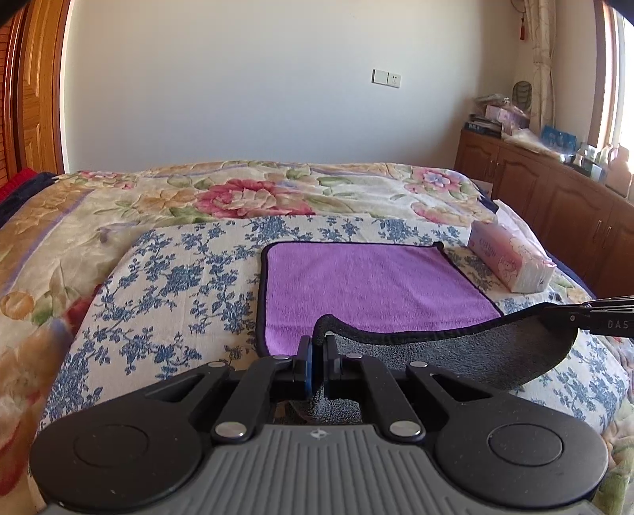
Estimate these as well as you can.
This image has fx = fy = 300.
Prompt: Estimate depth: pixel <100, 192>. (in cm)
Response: 56.4 cm, roughly.

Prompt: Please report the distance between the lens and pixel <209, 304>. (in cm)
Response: Maybe 29.4 cm.

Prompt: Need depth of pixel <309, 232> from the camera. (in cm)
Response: It's 47.2 cm away.

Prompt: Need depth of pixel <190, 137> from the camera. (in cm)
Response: Its depth is about 135.8 cm.

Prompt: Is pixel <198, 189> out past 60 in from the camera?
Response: No

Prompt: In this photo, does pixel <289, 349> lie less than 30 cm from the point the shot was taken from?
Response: Yes

